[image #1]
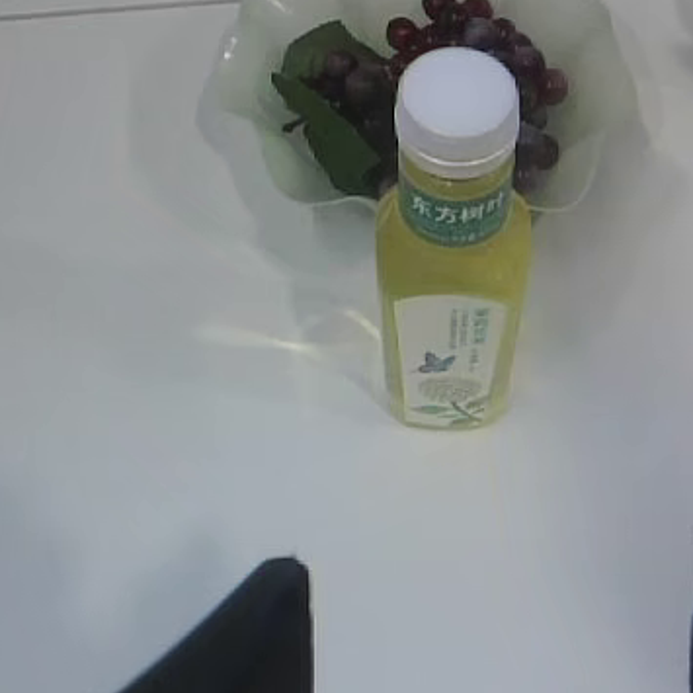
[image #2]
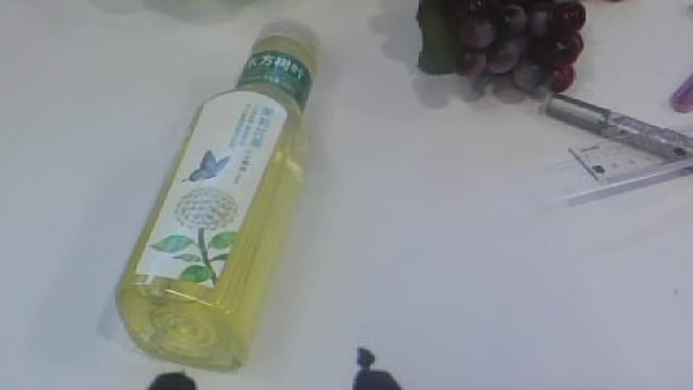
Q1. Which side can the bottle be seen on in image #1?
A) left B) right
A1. B

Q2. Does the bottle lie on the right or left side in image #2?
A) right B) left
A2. B

